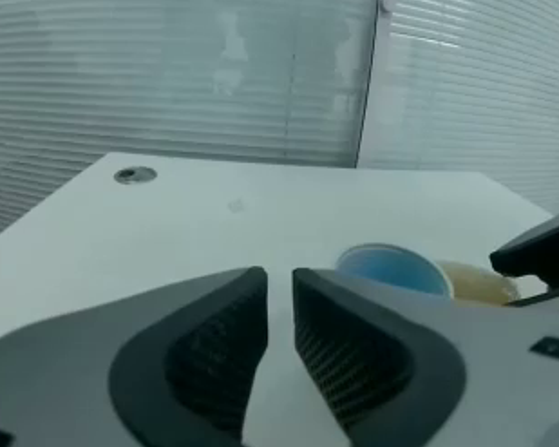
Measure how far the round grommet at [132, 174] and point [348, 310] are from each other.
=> 16.0 inches
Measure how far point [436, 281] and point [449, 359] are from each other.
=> 4.8 inches
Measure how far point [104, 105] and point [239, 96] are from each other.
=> 11.0 inches
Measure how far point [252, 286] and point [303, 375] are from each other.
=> 4.8 inches
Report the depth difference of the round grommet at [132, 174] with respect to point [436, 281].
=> 9.1 inches
